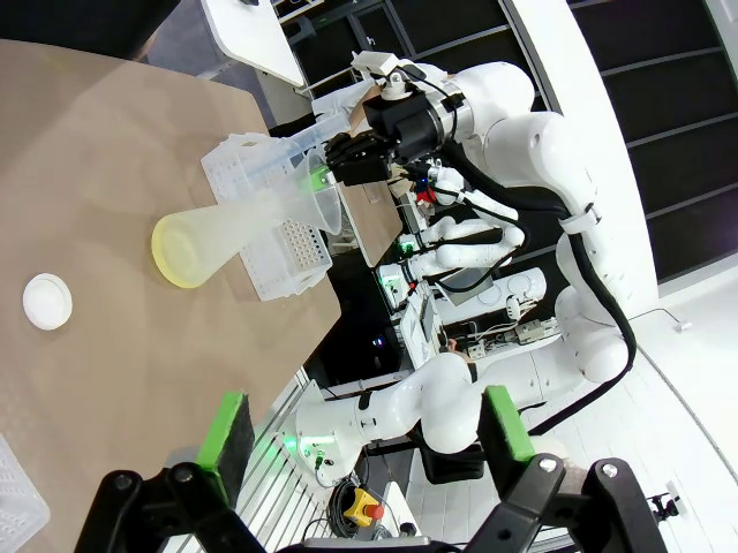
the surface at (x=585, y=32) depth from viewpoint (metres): 3.382
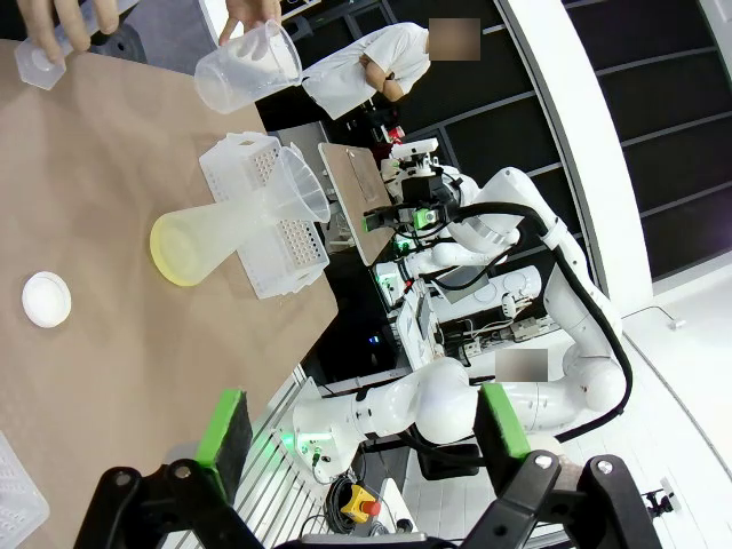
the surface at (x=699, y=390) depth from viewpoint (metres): 2.326
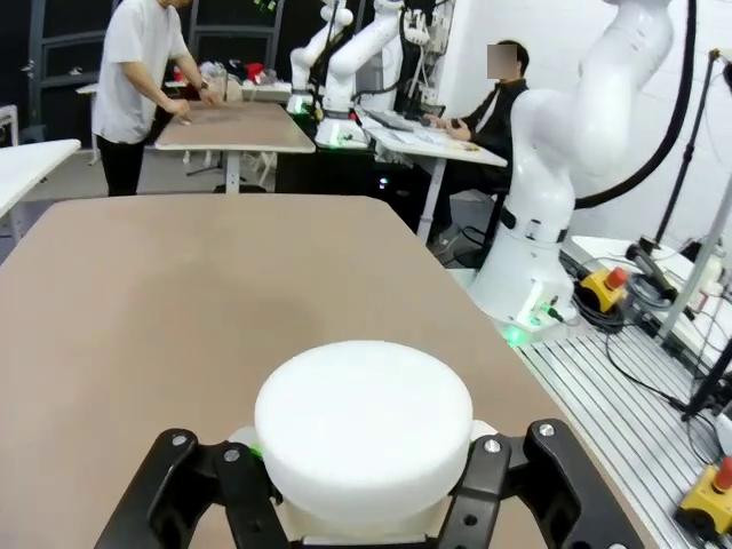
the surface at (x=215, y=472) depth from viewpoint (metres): 0.100
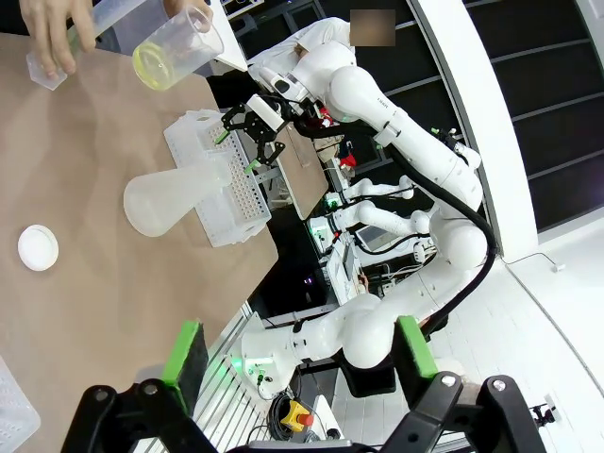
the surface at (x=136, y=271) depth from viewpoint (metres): 0.469
